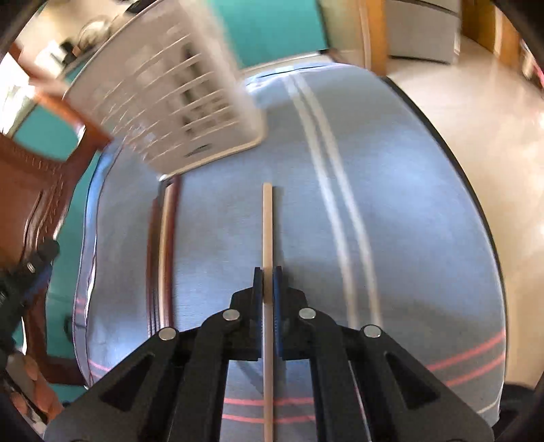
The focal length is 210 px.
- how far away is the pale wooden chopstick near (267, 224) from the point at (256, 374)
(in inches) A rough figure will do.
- 4 inches
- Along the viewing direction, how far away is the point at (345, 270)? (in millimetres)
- 113 millimetres
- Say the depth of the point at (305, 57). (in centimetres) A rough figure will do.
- 112 centimetres
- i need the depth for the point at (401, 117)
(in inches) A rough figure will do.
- 5 inches
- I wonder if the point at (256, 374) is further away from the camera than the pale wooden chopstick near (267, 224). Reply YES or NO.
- NO
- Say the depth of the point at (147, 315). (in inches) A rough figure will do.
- 6 inches
